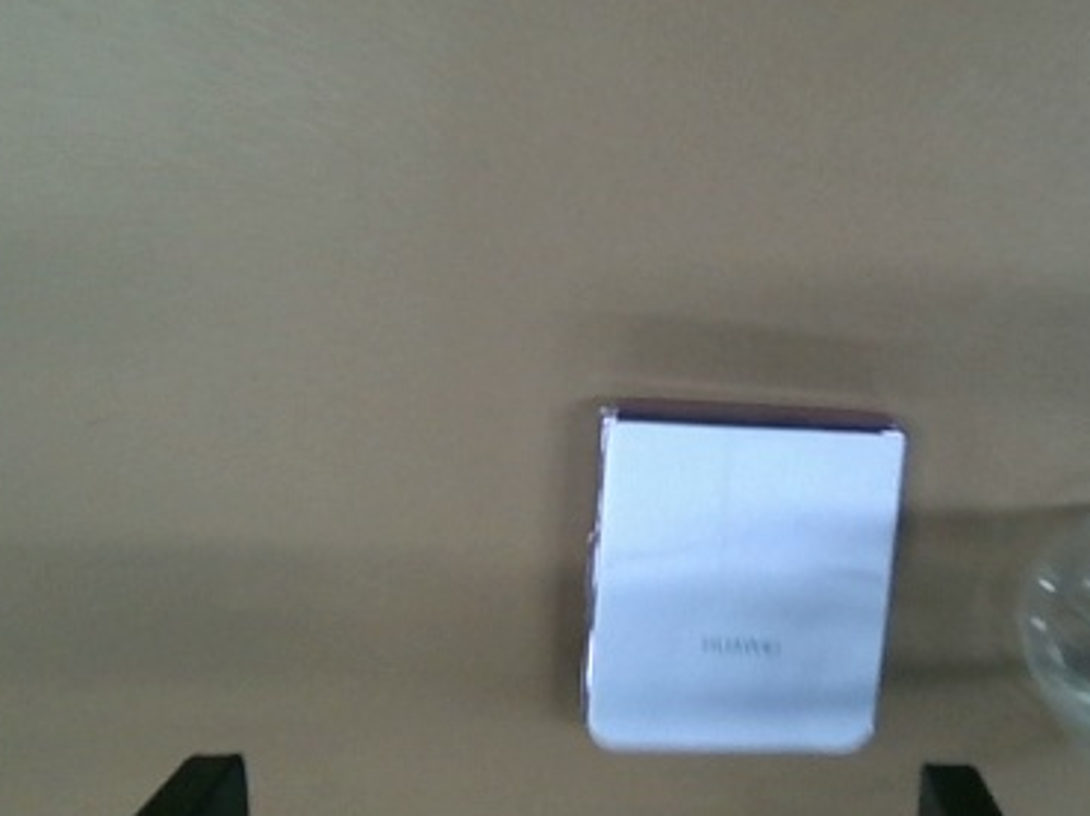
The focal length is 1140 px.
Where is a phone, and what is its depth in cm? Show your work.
Position in the image: (746, 581)
Opposite edges: (727, 753), (755, 410)
Size in pixels = √((755 − 727)² + (753 − 410)²) = 344 px
Physical size ≈ 8.8 cm
Distance from the camera = focal length × physical size / size in pixels = 1140 × 8.8 / 344 = 29.2 cm
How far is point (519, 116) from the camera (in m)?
0.270
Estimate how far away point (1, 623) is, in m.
0.282
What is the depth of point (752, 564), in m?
0.282
